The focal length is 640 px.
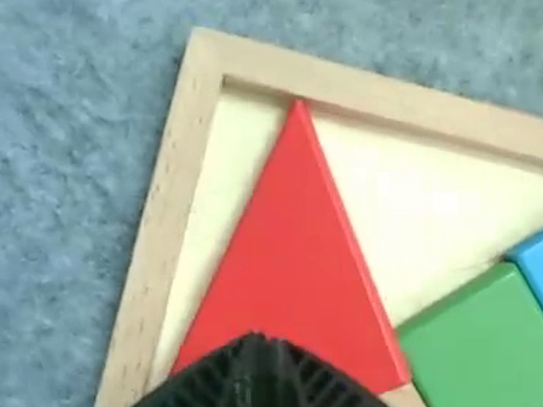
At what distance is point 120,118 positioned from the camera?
16.3cm

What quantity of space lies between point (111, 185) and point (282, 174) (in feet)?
0.138

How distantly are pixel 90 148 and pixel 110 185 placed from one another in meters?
0.011

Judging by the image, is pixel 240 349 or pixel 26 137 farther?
pixel 26 137

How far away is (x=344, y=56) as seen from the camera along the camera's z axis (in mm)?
165

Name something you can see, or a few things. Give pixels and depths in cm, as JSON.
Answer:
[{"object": "square wooden tray", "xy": [163, 211], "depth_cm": 15.2}, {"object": "large red triangle", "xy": [291, 263], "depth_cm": 15.1}, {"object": "green square", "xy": [489, 360], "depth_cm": 15.1}]

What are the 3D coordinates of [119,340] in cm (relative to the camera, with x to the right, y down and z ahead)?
(-3.5, 3.2, 14.9)

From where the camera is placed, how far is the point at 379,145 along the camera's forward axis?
6.29 inches

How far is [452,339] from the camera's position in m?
0.150

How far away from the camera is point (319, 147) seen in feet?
0.506

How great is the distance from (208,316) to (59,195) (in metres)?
0.047

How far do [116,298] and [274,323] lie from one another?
0.039 meters

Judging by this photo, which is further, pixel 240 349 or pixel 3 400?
pixel 3 400

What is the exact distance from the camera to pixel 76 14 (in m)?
0.167

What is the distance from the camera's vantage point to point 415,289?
0.516ft

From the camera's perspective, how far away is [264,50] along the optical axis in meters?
0.156

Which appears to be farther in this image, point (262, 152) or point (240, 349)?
point (262, 152)

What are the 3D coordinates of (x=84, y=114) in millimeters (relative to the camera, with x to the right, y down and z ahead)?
(-46, -22, 164)
